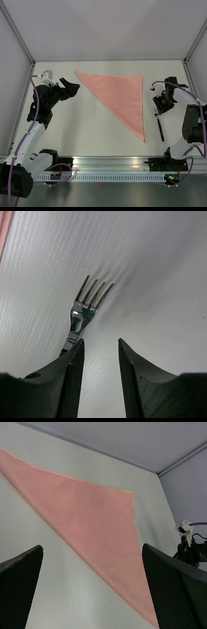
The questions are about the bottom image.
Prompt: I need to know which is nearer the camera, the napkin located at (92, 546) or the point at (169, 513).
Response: The napkin located at (92, 546)

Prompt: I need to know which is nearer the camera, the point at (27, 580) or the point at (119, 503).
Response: The point at (27, 580)

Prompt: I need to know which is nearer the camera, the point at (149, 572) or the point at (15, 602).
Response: The point at (15, 602)

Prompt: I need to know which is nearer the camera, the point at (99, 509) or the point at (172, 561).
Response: The point at (172, 561)

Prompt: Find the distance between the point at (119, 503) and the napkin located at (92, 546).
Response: 217 mm

